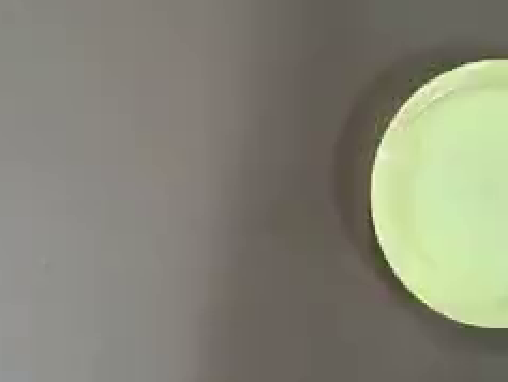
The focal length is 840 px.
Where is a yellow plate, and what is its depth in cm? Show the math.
Location: (500, 183)
Edge pixels: (500, 61), (500, 327)
Span in pixels = 327 - 61 = 266 px
Physical span ≈ 18.6 cm
Distance = focal length · physical span / span in pixels = 840 · 18.6 / 266 = 58.7 cm
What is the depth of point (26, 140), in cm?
57.5
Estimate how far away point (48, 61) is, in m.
0.576
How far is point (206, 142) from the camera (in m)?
0.582
